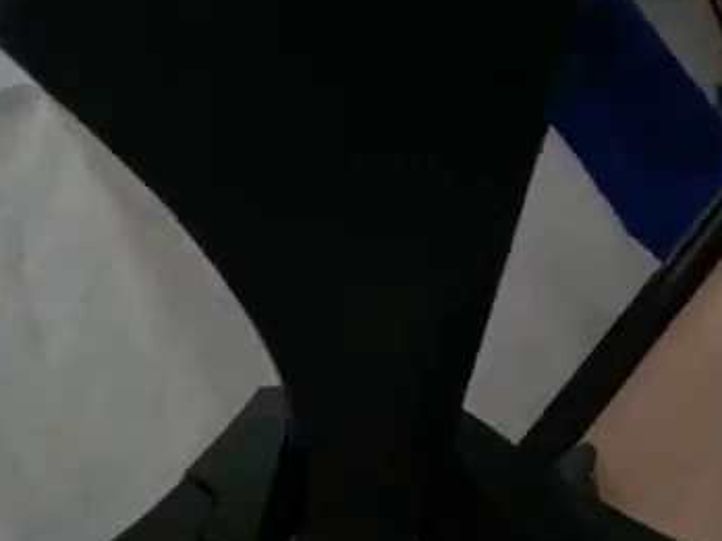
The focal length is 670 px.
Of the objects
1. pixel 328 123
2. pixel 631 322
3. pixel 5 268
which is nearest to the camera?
pixel 328 123

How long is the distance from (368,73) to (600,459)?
1.347 ft

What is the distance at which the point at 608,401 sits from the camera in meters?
0.460

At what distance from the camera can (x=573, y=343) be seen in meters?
0.511

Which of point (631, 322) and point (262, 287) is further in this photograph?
point (631, 322)

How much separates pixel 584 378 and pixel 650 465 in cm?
8.3

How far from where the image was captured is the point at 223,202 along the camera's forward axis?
0.076m

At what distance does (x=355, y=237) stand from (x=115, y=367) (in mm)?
343

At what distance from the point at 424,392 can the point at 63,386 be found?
33.9 centimetres

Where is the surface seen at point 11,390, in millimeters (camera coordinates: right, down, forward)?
(-197, 67, 354)

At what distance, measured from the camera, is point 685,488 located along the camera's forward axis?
381 millimetres

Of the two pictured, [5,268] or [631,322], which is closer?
[5,268]

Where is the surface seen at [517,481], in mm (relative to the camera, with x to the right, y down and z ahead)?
(16, 23, 73)

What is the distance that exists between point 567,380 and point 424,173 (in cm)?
46.4

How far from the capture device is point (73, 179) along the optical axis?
370mm

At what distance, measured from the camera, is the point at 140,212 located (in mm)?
390

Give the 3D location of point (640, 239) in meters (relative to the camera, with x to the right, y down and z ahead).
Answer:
(0.208, -0.023, 0.534)

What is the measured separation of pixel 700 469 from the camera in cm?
38.4

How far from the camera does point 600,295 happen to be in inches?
20.30

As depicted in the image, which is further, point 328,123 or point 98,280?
point 98,280

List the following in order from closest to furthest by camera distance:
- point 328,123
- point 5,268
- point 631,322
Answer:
point 328,123, point 5,268, point 631,322

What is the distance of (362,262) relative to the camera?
0.262ft
